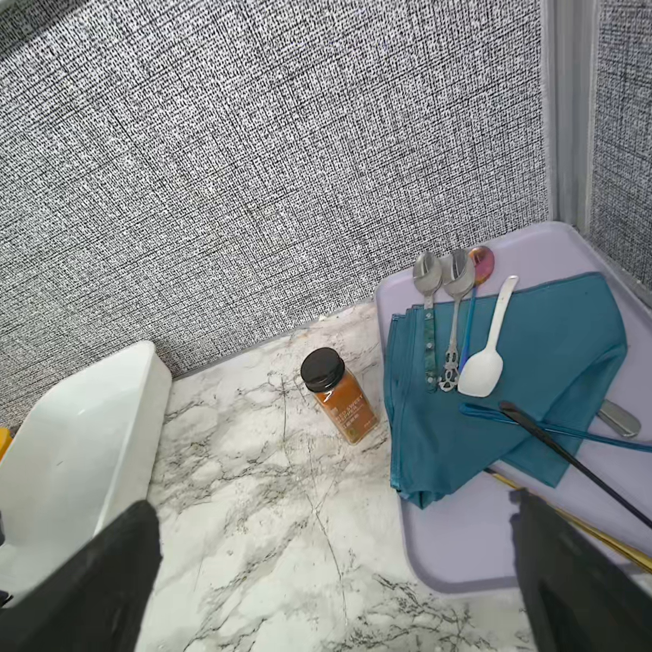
1. Any idea how wide the spice jar @ <333, 386> is? No need to be exact.
0.04 m
2. What's the range from the camera to the spice jar @ <333, 386>? No need to be exact.
0.36 m
3. How long is the spice jar @ <333, 386> in actual size? No need to be exact.
0.11 m
4. In three-dimensional space, how far apart are the spice jar @ <333, 386> and the teal cloth @ <562, 340>? No need to be exact.
0.24 m
